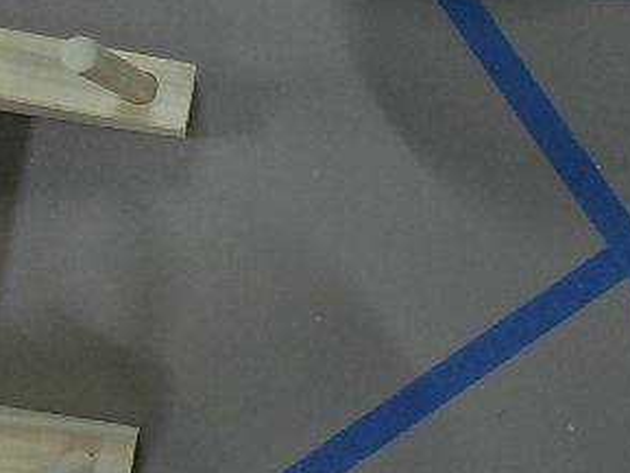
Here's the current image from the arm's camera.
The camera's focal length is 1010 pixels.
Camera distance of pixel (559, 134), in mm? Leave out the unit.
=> 278
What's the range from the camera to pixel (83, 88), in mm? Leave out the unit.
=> 273
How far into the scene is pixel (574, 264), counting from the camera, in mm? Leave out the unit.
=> 276
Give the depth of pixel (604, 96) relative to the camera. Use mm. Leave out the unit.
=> 276
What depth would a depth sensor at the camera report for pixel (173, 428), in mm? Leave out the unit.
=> 293
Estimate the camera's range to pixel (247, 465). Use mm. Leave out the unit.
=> 289
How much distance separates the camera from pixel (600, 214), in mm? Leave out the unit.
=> 275
